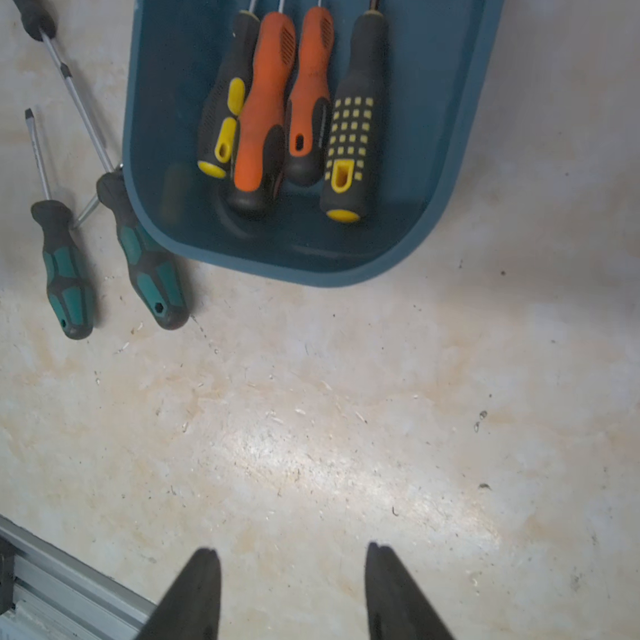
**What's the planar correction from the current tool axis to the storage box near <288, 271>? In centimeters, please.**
0.4 to the left / 3.8 up

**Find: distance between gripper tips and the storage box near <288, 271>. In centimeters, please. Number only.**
10.5

